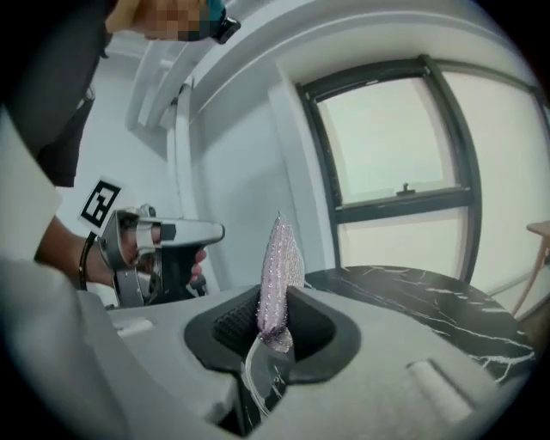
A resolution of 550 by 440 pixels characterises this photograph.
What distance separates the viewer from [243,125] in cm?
61.3

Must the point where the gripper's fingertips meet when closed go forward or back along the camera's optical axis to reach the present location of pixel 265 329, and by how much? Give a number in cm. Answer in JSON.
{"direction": "back", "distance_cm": 3.1}

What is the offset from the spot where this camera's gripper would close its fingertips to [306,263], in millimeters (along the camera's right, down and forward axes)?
(143, 144, 457)

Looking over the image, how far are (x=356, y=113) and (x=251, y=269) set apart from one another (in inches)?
46.55

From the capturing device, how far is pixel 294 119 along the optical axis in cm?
46.0

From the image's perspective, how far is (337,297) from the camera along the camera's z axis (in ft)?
0.241

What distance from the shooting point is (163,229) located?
4.52 inches

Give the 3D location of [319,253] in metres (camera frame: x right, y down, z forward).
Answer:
(0.181, 0.139, 0.524)

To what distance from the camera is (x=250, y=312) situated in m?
0.080

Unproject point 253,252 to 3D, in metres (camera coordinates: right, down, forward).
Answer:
(-0.138, 0.192, 0.752)

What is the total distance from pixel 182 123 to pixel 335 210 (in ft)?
3.601

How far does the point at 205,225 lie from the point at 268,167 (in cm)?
51.4

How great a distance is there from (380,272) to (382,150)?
670 millimetres

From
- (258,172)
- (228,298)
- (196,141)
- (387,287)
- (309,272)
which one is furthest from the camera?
(196,141)

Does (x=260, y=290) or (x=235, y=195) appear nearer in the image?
(x=260, y=290)

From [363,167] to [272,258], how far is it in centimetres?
83.3

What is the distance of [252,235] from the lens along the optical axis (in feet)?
2.386

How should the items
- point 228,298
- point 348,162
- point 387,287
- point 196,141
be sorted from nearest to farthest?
point 228,298 < point 387,287 < point 348,162 < point 196,141

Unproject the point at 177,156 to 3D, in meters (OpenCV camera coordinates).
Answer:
(-0.578, -0.371, 0.605)

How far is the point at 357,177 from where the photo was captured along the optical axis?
0.687 metres

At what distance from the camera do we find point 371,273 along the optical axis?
393mm

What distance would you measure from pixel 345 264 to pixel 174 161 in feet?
4.326

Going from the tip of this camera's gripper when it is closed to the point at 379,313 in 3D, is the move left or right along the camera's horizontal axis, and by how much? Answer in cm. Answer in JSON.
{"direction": "right", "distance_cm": 6.2}

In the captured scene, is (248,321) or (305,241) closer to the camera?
(248,321)

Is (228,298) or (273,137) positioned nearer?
(228,298)

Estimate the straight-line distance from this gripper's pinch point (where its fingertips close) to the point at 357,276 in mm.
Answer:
457

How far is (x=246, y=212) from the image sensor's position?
0.718 metres
